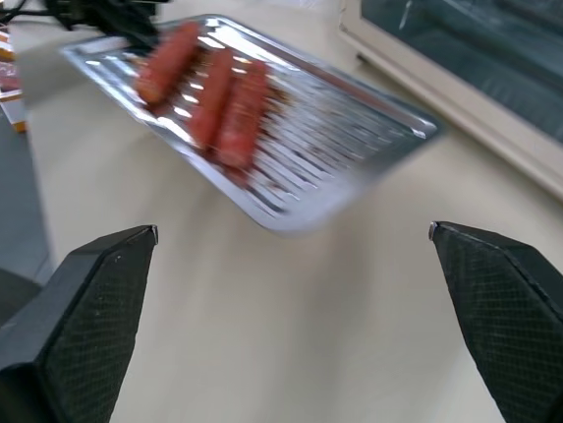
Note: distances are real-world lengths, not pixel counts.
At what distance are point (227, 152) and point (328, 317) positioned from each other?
9.9cm

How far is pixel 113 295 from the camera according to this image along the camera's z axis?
0.244ft

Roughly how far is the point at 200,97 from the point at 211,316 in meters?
0.124

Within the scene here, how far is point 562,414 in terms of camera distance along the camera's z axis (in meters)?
0.060

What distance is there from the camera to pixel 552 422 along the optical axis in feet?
0.201

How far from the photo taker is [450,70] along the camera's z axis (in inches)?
11.79

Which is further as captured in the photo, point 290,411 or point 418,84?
point 418,84

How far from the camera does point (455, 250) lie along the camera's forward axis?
91 millimetres

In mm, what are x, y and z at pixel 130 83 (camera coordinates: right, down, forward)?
(-99, -84, 250)

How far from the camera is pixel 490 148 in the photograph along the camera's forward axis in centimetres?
29.2

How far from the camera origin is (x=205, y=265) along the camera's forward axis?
22.1 cm

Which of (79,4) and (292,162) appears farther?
(79,4)

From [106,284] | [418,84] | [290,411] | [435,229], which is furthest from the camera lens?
[418,84]

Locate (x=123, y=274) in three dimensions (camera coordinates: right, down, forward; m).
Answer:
(-0.033, 0.013, 0.080)

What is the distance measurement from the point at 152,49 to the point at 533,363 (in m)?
0.286

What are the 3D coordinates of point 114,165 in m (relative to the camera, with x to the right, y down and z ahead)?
(-0.121, -0.033, 0.280)

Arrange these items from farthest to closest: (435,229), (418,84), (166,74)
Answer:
(418,84) → (166,74) → (435,229)

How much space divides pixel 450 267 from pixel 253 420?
12.0cm

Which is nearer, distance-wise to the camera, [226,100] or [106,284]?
[106,284]

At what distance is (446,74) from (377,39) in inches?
2.95

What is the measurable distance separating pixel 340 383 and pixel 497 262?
0.128 metres

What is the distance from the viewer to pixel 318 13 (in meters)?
0.468

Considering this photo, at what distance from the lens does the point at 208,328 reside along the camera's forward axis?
0.647ft
